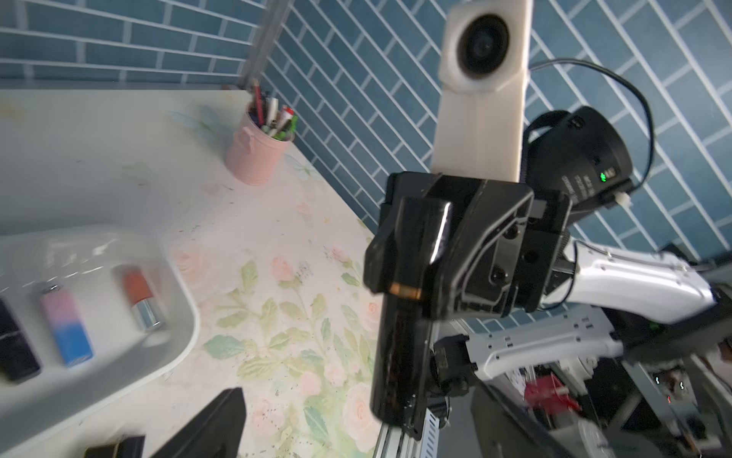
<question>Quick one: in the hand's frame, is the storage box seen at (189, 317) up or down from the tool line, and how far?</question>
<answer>10.7 centimetres down</answer>
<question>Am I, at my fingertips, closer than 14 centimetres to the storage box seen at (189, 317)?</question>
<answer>No</answer>
